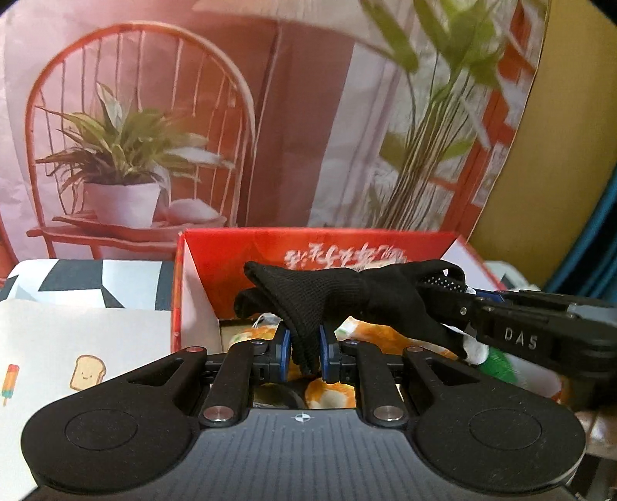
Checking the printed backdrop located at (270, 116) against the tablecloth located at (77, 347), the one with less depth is the tablecloth.
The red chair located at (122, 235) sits 17.3 inches from the camera.
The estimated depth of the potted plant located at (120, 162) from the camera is 14.0 inches.
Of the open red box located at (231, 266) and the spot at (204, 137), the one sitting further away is the spot at (204, 137).
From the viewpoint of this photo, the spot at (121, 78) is 10.8 inches away.
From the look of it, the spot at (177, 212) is 17.1 inches from the camera.
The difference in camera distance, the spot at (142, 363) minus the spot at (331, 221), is -9.9 inches.
